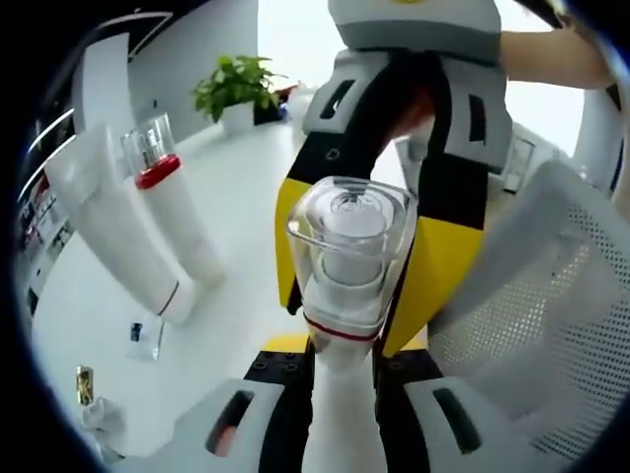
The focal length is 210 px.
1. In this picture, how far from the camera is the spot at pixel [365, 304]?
roughly 6.2 centimetres
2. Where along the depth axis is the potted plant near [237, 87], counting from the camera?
roughly 53.6 centimetres
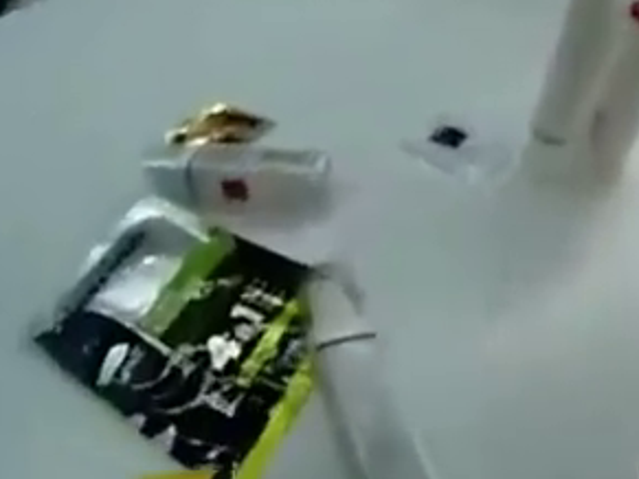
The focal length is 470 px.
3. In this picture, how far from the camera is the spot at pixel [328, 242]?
roughly 26.1 centimetres
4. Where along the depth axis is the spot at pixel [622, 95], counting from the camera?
roughly 25.5 centimetres
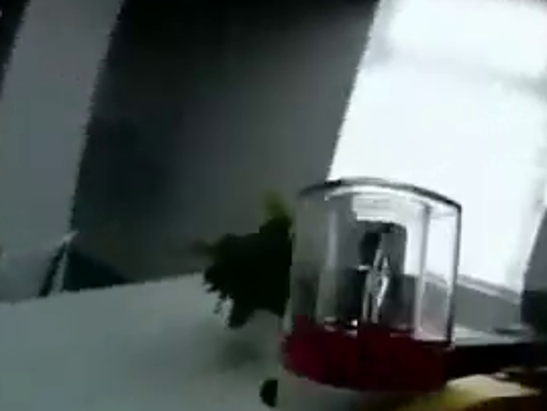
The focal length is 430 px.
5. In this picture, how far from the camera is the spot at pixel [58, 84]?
roughly 250.1 centimetres
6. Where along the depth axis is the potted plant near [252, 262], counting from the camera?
roughly 104.4 centimetres
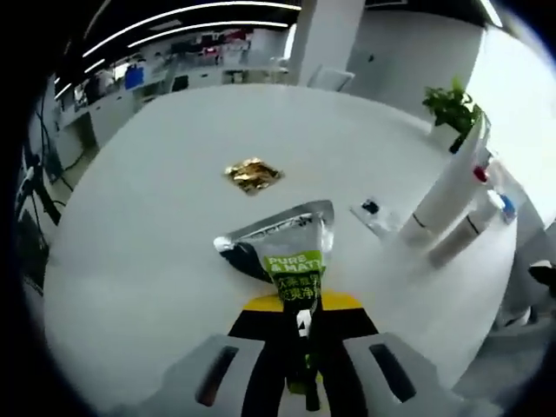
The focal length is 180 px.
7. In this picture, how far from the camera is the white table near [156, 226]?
roughly 16.9 centimetres
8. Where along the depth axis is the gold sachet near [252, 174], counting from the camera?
roughly 25.3 centimetres
